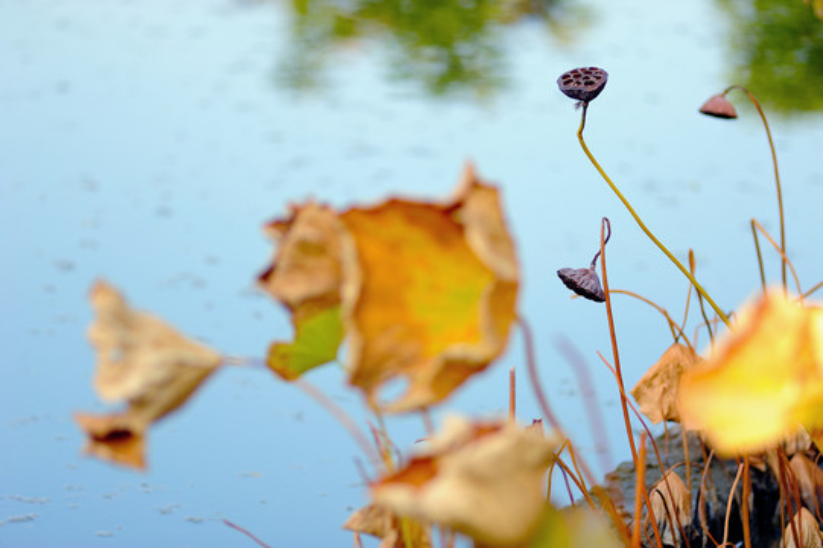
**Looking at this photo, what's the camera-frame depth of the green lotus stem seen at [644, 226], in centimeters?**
270.7 centimeters.

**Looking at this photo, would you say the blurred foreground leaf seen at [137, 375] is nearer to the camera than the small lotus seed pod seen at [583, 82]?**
Yes.

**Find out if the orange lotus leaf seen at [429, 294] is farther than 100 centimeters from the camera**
Yes.

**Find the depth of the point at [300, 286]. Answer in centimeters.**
177.7 centimeters.

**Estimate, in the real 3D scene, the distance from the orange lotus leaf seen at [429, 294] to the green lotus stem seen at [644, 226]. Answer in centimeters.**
106.7 centimeters.

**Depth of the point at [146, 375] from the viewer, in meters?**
1.691 meters.

